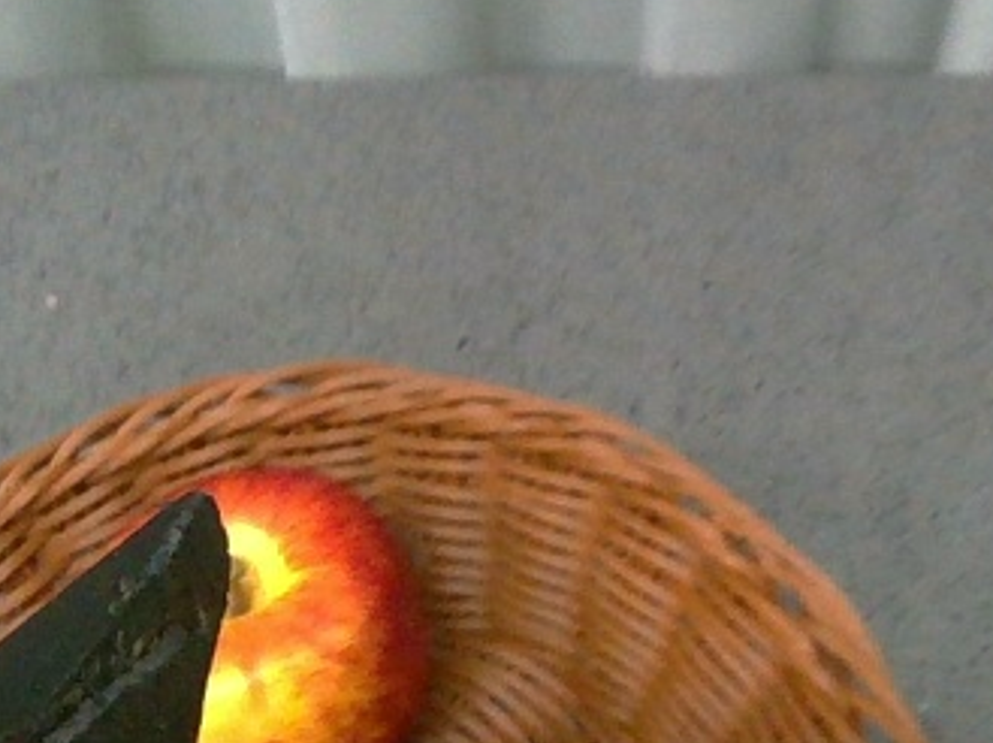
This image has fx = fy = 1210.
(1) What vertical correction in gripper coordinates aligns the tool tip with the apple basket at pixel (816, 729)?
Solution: 121 mm down
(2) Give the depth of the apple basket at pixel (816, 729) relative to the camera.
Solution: 227 mm
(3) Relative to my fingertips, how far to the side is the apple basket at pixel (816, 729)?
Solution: 32 mm right
